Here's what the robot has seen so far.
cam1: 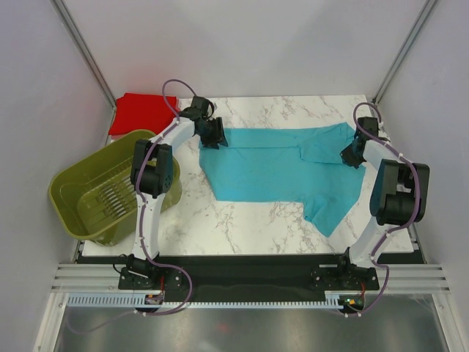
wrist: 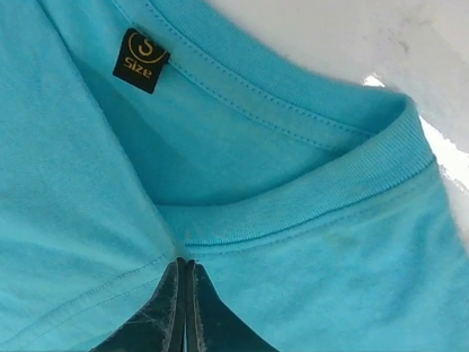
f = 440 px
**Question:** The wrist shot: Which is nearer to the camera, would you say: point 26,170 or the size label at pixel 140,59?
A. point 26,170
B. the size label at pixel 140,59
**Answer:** B

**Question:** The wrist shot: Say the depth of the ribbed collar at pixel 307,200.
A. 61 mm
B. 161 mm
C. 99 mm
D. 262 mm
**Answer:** B

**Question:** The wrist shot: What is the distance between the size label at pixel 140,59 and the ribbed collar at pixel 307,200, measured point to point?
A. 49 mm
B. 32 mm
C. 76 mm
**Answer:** C

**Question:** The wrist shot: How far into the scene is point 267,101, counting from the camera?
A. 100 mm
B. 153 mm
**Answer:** B

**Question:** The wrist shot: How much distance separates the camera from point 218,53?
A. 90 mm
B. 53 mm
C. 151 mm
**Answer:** C

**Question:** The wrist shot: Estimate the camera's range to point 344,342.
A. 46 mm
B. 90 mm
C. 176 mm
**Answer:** C

